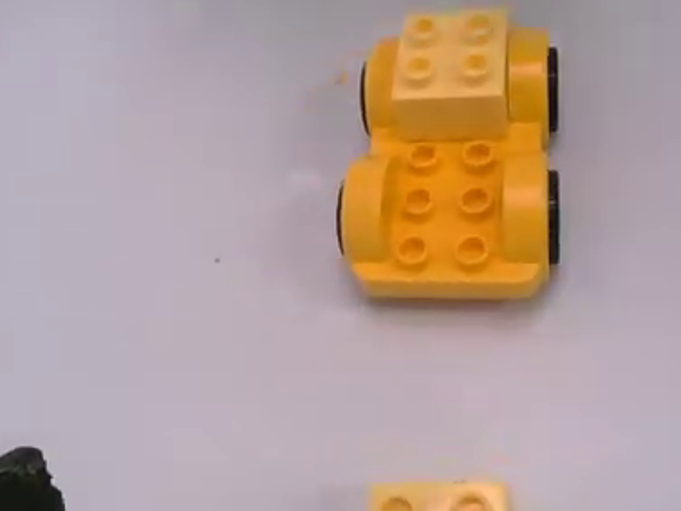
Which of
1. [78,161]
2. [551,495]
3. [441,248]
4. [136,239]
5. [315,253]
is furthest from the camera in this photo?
[78,161]

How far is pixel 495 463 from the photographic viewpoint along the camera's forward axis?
0.18 m

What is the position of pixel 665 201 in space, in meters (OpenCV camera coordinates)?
(0.097, -0.016, 0.203)

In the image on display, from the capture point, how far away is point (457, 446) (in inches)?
7.15

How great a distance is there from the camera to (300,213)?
0.763ft

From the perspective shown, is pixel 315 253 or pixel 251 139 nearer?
pixel 315 253

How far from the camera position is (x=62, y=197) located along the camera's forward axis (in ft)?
0.86

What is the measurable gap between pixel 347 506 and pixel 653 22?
0.628 ft

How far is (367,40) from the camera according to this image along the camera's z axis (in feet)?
0.88

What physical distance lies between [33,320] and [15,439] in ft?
0.13

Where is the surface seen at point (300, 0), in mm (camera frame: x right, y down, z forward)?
(-16, -105, 289)

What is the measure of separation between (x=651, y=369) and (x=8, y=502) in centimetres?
15.1

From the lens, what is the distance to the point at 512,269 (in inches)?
7.15

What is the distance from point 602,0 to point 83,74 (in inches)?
8.17

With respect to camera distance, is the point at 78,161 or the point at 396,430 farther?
the point at 78,161

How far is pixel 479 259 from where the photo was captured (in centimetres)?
18.2

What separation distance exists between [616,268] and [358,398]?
0.08 metres

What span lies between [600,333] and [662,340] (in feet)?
0.05

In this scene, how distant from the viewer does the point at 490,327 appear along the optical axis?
19.6 cm

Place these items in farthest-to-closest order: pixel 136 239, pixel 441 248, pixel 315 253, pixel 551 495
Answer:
1. pixel 136 239
2. pixel 315 253
3. pixel 441 248
4. pixel 551 495

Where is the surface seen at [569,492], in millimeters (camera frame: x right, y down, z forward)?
(56, 58, 169)

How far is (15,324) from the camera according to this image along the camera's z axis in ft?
0.78

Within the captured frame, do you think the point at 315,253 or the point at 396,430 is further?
the point at 315,253
